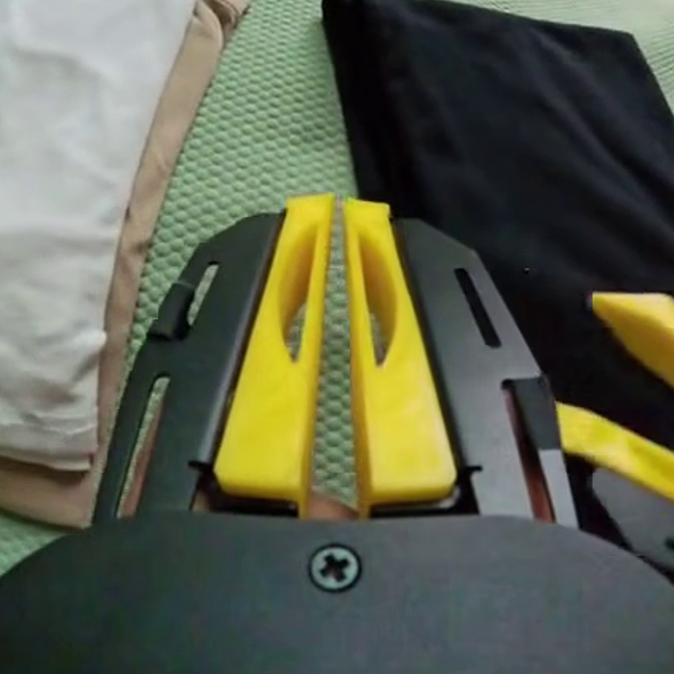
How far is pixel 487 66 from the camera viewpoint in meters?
0.28

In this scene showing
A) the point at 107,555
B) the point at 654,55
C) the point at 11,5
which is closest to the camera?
the point at 107,555

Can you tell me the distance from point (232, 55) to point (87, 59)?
3.77 inches

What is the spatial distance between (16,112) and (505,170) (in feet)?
0.95

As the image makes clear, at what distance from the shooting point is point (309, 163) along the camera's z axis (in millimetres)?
242

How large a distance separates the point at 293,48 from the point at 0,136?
0.623 feet

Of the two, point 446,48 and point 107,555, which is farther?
point 446,48

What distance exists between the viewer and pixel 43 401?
0.568 ft

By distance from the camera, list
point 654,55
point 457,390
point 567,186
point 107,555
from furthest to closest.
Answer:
point 654,55
point 567,186
point 457,390
point 107,555

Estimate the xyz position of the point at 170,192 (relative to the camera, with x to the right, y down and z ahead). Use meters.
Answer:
(-0.089, -0.074, 0.220)

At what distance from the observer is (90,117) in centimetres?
18.6

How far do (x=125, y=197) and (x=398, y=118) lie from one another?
166 mm

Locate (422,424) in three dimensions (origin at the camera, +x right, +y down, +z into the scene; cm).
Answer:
(1.4, 1.5, 7.5)

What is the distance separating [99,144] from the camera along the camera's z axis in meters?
0.19

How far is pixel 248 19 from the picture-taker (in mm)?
253

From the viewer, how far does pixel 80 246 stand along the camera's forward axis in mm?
180

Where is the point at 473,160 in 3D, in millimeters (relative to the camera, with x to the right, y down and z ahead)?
(87, -108, 260)

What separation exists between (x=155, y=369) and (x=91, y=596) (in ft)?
0.14

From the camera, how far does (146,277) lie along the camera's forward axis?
0.696 feet

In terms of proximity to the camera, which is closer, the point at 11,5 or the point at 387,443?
the point at 387,443

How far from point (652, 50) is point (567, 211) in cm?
30.7

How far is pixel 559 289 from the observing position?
251 millimetres

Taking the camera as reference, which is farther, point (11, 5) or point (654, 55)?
point (654, 55)
